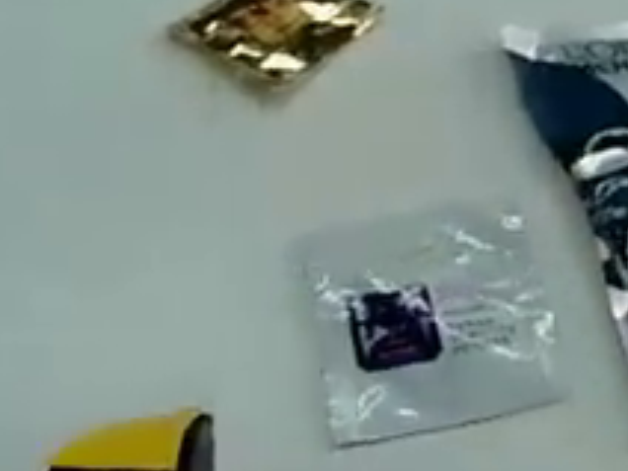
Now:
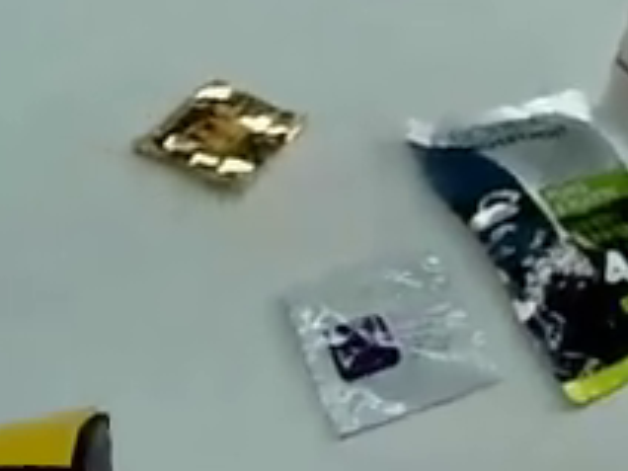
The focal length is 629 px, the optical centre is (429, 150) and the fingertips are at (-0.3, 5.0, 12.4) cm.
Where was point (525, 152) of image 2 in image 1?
out of view
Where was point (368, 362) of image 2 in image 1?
[397, 350]
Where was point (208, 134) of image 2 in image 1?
[257, 21]
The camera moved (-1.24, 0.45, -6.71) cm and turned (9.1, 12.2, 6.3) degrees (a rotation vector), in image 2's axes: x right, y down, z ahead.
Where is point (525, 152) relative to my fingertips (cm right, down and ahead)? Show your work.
Match in image 1: out of view, so can't triangulate
Depth ~ 31.4 cm
Right of the camera = (x - centre x) * depth / focal length = (525 - 429) * 31.4 / 629 = 4.8 cm
Down from the camera = (y - centre y) * depth / focal length = (152 - 150) * 31.4 / 629 = 0.1 cm
From the fingertips = (right, down, depth) - fingertips = (4.8, 0.1, 31.4) - (-0.3, 5.0, 12.4) = (5.1, -4.9, 19.0) cm
Between the fingers? no
